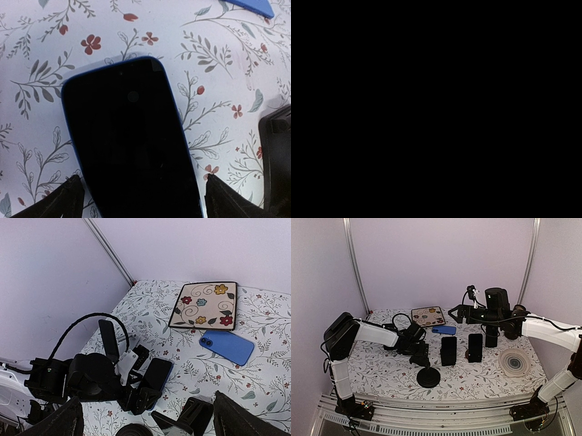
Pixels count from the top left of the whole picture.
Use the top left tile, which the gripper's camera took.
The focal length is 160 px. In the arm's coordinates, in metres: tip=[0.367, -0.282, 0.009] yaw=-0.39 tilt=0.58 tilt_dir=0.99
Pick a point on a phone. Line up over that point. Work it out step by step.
Phone: at (132, 140)
Spot straight below the gripper: (144, 184)
Offset right in the picture: about -0.008 m
Offset up in the picture: about 0.030 m
Picture right, in the arm's axes = (cos(yaw), sin(yaw)) = (cos(-0.39), sin(-0.39)) = (0.925, -0.380)
Picture up, in the arm's axes = (-sin(yaw), cos(yaw)) = (0.380, 0.925)
Move = offset right * picture right + offset up * picture up = -0.008 * (0.925, -0.380) + 0.030 * (0.380, 0.925) = (0.004, 0.031) m
New position = tip + move = (0.367, -0.282) + (0.004, 0.031) = (0.371, -0.251) m
Length of the move = sqrt(0.004^2 + 0.031^2) = 0.031 m
Lined up to begin with (within 0.02 m)? 0.031 >= 0.02, so no
